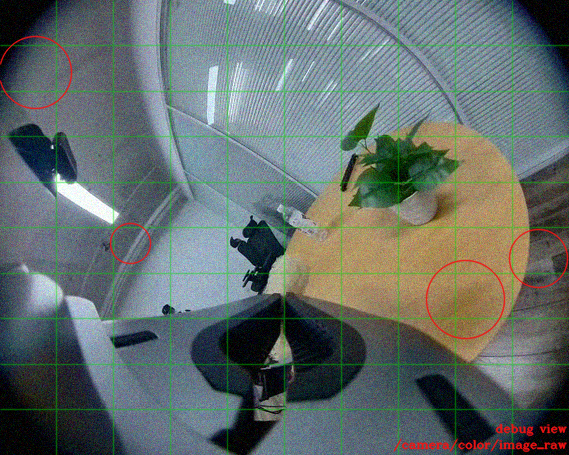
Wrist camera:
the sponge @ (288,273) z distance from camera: 12 cm
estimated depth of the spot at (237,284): 290 cm
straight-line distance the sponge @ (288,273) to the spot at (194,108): 156 cm
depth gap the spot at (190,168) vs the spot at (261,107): 116 cm
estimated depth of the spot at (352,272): 34 cm
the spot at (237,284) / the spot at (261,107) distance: 309 cm
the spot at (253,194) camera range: 170 cm
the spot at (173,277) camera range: 255 cm
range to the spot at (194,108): 89 cm
